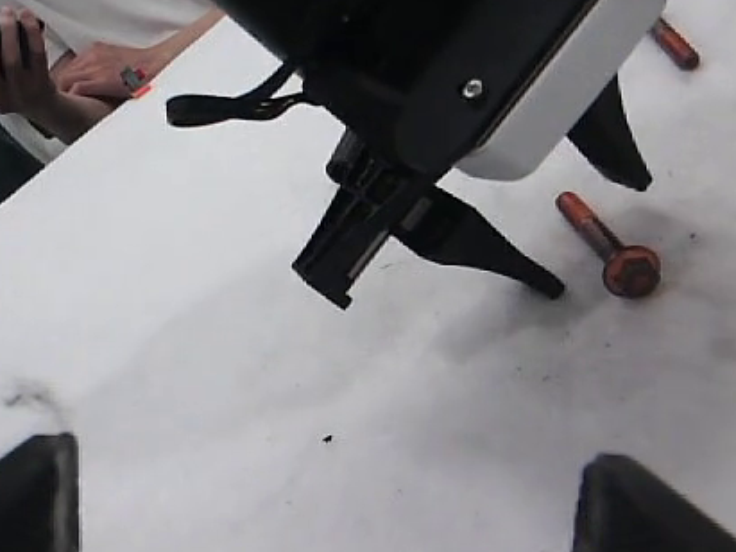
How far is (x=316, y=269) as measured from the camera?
0.28m

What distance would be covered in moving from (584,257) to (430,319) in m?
0.07

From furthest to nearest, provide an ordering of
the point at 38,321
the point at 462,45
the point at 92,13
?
1. the point at 92,13
2. the point at 38,321
3. the point at 462,45

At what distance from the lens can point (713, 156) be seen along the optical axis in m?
0.36

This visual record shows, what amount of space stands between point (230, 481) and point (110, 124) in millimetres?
462

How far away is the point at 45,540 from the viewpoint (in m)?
0.10

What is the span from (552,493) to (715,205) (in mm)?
136

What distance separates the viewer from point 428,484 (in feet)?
0.99

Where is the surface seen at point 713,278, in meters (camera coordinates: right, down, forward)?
(0.121, 0.001, 0.312)

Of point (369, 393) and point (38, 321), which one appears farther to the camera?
point (38, 321)

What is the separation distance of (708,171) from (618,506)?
0.917ft

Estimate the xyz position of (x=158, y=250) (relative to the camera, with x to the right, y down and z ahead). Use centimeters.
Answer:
(-12.8, -1.6, 52.0)

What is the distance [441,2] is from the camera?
22.0 cm

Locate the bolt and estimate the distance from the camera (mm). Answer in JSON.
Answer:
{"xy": [607, 246], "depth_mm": 338}

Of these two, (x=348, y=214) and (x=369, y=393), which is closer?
(x=348, y=214)

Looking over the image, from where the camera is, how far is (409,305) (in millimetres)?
376

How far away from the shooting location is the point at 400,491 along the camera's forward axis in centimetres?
30.4

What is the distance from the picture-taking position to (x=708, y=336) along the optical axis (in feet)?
0.97
